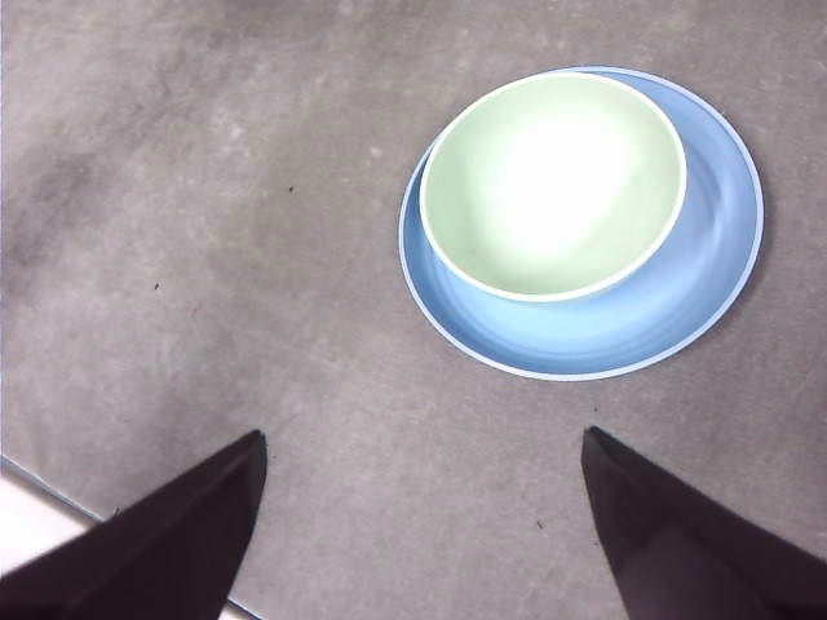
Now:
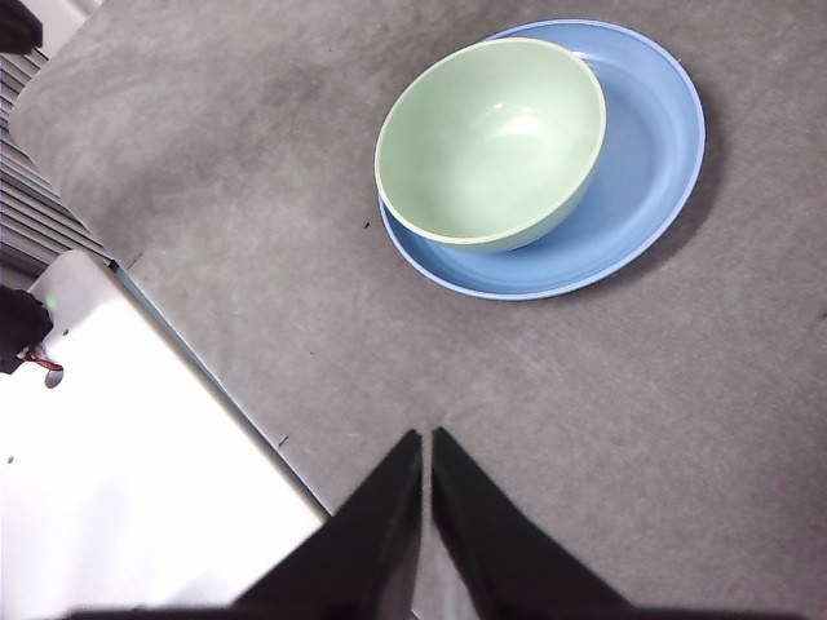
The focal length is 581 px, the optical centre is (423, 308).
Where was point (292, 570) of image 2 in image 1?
on the gripper
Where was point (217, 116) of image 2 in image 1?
out of view
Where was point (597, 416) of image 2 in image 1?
[390, 392]
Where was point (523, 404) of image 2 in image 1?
[329, 403]
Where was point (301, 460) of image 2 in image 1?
hidden
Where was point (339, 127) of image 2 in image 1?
[114, 205]
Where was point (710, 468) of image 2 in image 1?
[483, 404]
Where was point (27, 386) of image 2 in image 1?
out of view
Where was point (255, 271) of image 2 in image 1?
[56, 361]
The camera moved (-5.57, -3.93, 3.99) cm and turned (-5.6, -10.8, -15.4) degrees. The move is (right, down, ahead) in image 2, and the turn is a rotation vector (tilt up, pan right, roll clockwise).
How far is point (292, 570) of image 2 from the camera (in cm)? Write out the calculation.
In image 1: it moves with the camera, so can't triangulate
Depth by eye ~ 7.3 cm
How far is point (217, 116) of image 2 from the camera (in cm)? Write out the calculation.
In image 1: out of view, so can't triangulate
Depth by eye ~ 51.5 cm
